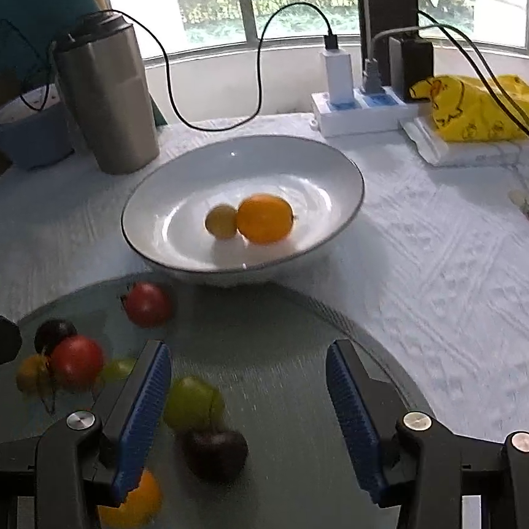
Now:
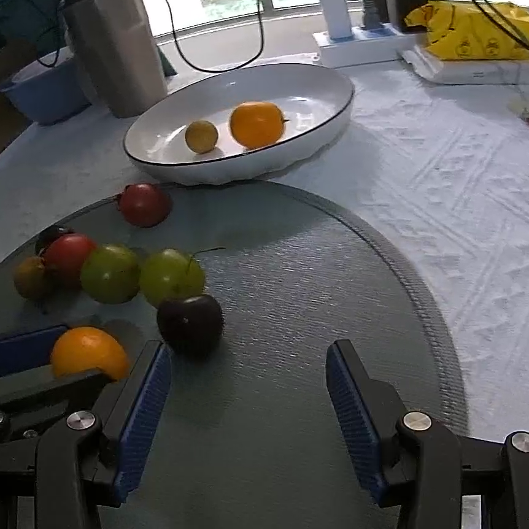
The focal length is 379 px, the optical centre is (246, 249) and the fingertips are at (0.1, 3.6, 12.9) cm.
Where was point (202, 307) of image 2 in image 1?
[229, 444]
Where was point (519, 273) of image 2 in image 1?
[514, 392]
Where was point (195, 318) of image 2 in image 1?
[222, 456]
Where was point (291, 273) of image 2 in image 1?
[304, 397]
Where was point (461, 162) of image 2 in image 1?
[466, 269]
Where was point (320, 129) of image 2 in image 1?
[333, 235]
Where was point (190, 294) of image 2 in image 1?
[215, 430]
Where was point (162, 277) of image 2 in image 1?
[184, 407]
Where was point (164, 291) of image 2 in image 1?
[187, 422]
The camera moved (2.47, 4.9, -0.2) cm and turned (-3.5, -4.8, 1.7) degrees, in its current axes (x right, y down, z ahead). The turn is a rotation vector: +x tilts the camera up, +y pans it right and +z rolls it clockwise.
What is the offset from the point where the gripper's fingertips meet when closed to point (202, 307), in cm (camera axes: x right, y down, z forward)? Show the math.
Same point in image 1: (229, 444)
Lens distortion: too large to triangulate
Estimated depth ≈ 14.7 cm
Right of the camera = (x - centre x) · depth / focal length = (202 - 246) · 14.7 / 379 = -1.7 cm
Down from the camera = (y - centre y) · depth / focal length = (307 - 249) · 14.7 / 379 = 2.2 cm
Offset = (right, down, depth) - fingertips = (-1.7, 2.2, 14.7) - (0.1, 3.6, 12.9) = (-1.8, -1.4, 1.8) cm
Between the fingers? no
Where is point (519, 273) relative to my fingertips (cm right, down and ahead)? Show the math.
Same point in image 1: (514, 392)
Lens distortion: too large to triangulate
Estimated depth ≈ 14.2 cm
Right of the camera ≈ 12.6 cm
Down from the camera ≈ 1.1 cm
Offset = (right, down, depth) - fingertips = (12.6, 1.1, 14.2) - (0.1, 3.6, 12.9) = (12.5, -2.5, 1.3) cm
Between the fingers? no
